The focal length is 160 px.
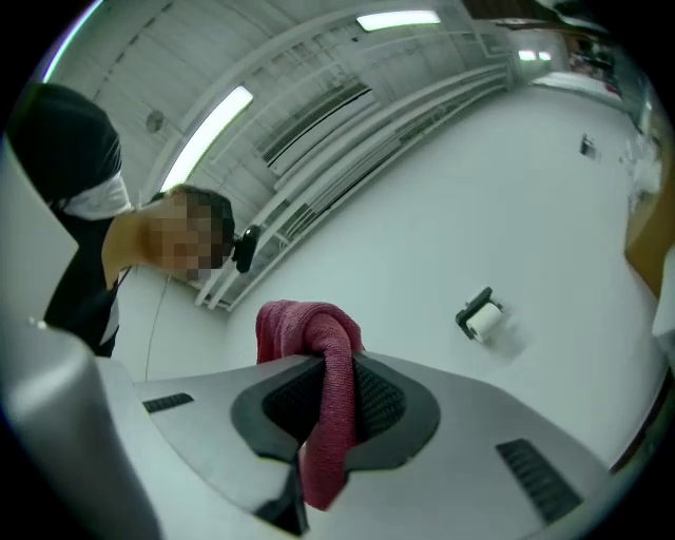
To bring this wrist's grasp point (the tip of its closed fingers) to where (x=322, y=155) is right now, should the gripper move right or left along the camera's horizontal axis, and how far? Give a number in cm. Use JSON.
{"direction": "left", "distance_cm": 14.0}

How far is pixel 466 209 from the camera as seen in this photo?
2.411 feet

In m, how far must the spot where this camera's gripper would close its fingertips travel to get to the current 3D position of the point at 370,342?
0.708

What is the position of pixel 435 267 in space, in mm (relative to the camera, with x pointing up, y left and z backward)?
(21, -474, -716)

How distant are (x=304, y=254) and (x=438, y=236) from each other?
1175mm

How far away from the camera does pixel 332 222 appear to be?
61.15 inches

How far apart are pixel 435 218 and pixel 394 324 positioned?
65.9cm

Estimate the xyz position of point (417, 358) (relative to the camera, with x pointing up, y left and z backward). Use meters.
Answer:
(-0.356, -0.322, -0.571)

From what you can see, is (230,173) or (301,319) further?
(230,173)

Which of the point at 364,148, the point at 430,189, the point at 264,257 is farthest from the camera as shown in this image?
the point at 264,257

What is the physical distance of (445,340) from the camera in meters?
0.539

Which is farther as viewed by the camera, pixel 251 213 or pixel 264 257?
pixel 264 257

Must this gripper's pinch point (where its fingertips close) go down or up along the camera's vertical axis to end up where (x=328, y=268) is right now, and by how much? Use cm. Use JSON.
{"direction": "up", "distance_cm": 7.7}

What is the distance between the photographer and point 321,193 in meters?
1.527

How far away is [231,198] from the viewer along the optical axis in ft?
4.889

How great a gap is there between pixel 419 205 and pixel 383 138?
3.192 ft

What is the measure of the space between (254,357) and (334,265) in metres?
1.070

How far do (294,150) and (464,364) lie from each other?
187.9 cm

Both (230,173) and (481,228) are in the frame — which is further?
(230,173)

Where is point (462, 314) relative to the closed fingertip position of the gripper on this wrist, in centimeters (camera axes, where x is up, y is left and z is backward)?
(-10.0, -44.5, -36.5)

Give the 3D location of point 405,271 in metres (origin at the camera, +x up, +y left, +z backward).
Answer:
(0.000, -0.354, -0.809)

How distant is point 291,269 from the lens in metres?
1.565

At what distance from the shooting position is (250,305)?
1762 millimetres

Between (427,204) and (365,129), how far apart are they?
0.941 m

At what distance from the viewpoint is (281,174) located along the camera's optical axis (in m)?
1.357

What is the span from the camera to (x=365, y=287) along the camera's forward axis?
0.921 metres

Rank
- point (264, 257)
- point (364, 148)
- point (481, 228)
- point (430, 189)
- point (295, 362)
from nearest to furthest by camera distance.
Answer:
point (295, 362) → point (481, 228) → point (430, 189) → point (364, 148) → point (264, 257)
